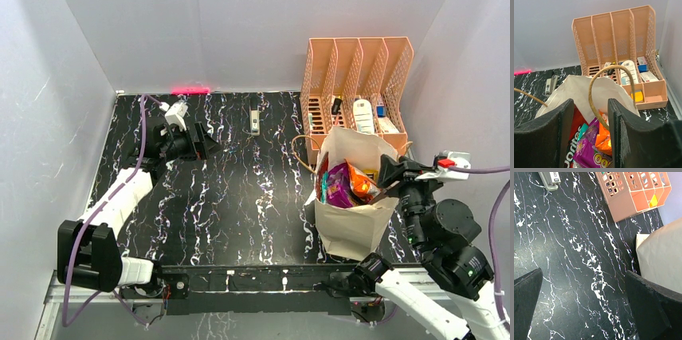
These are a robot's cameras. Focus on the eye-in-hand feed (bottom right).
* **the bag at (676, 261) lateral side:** right
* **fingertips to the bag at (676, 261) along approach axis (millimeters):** 147
